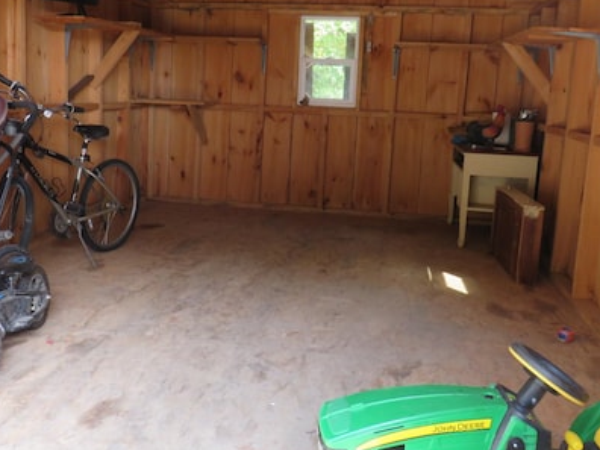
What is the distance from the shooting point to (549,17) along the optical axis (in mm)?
6248

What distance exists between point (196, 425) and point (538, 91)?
465 cm

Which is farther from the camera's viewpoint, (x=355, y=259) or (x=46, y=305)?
(x=355, y=259)

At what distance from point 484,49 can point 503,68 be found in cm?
30

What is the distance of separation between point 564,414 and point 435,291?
177 centimetres

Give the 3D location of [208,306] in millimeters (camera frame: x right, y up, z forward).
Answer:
(-571, -506, 3990)

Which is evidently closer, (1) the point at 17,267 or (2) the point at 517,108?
(1) the point at 17,267

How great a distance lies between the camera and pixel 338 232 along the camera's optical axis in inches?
247

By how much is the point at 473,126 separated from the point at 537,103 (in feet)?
2.54

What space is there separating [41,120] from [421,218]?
408cm

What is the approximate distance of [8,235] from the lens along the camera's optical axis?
3.11 m

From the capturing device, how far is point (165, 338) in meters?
3.45

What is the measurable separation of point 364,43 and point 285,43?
87cm

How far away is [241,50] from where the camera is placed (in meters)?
7.20

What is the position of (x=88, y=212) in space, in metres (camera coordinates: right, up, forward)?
(-1.70, 0.10, 5.10)

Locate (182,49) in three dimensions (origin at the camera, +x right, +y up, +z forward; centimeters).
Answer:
(-135, 202, 728)

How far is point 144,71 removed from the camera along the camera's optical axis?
7322 mm

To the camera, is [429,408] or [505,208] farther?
[505,208]

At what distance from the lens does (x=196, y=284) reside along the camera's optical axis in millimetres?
4428

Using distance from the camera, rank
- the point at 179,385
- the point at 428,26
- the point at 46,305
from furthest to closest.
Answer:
the point at 428,26 → the point at 46,305 → the point at 179,385

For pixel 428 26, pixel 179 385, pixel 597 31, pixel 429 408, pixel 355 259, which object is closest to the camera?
pixel 429 408

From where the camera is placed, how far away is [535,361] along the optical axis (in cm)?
165

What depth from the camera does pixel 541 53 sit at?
607 centimetres
